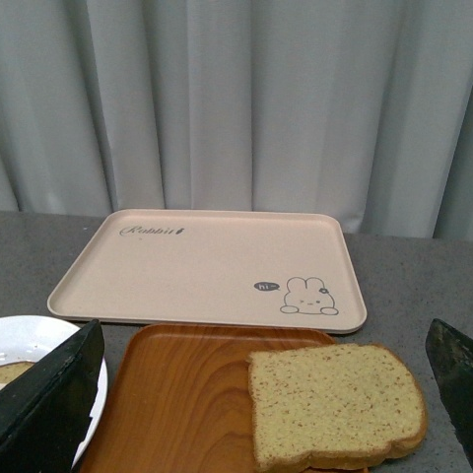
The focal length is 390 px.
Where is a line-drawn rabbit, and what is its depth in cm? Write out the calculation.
Pixel: (306, 296)
Opposite edges: (285, 294), (331, 296)
Apparent size = √((331 - 285)² + (296 - 294)²) = 46 px
Physical size ≈ 5.6 cm
Distance from the camera = focal length × physical size / apparent size = 390 × 5.6 / 46 = 47.5 cm
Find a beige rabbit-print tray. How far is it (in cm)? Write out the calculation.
Pixel: (199, 266)
Opposite edges: (75, 261), (353, 274)
Apparent size = √((353 - 75)² + (274 - 261)²) = 278 px
Physical size ≈ 38.3 cm
Distance from the camera = focal length × physical size / apparent size = 390 × 38.3 / 278 = 53.7 cm
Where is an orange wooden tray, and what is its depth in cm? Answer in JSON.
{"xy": [177, 411], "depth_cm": 35.6}
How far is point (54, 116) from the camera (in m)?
0.598
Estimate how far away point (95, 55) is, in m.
0.526
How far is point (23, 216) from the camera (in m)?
0.687
